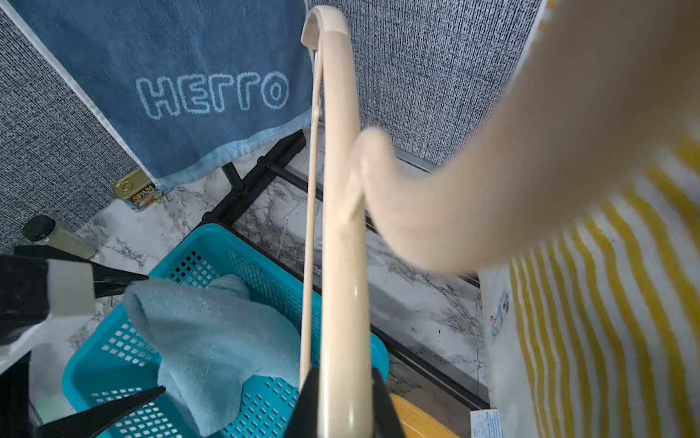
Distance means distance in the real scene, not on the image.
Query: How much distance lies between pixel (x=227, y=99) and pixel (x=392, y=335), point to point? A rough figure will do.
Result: 39 centimetres
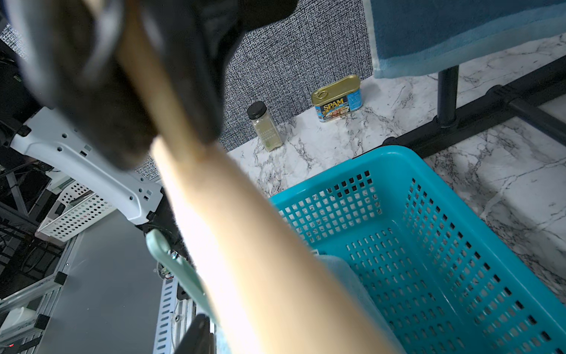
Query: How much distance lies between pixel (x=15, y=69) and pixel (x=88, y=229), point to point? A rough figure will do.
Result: 65 centimetres
